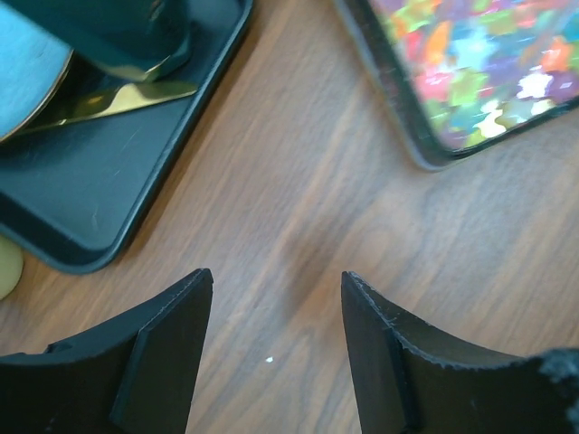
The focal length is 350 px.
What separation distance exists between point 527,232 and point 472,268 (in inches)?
1.56

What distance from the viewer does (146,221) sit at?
25.1cm

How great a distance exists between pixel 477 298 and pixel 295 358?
0.122m

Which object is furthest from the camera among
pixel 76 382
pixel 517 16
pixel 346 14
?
pixel 346 14

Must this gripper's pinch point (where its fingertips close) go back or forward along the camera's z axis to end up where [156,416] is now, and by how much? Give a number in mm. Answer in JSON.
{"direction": "back", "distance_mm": 61}

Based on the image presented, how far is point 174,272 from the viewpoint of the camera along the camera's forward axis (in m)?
0.247

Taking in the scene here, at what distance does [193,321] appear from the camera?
0.390ft

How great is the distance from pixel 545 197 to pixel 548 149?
0.098ft

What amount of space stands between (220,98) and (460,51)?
0.156 meters

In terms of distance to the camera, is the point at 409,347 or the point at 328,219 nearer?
the point at 409,347

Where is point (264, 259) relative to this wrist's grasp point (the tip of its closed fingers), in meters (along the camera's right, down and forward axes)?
(-0.013, 0.003, 0.090)

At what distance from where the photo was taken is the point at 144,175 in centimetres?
25.1

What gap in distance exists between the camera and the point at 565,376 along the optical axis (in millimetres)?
34

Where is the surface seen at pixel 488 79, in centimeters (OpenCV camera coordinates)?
(11.4, -8.3, 20.6)

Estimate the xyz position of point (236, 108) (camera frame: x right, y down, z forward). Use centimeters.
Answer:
(-4.1, -7.8, 24.4)

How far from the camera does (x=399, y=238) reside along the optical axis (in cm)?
22.6

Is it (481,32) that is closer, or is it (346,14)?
(481,32)

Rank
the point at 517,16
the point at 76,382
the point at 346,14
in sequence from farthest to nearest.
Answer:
the point at 346,14, the point at 517,16, the point at 76,382

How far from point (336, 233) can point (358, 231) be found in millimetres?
15

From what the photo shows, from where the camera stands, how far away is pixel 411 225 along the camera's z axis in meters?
0.225

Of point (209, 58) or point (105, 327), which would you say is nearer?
point (105, 327)

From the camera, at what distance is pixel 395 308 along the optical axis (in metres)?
0.101

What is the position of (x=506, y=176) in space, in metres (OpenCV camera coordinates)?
(0.131, -0.027, 0.218)

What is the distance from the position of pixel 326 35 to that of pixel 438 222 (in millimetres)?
145

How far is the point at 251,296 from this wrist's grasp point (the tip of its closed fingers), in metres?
0.097

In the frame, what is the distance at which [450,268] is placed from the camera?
0.725ft

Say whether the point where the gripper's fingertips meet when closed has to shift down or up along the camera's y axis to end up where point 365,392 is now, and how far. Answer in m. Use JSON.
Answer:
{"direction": "down", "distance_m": 0.026}
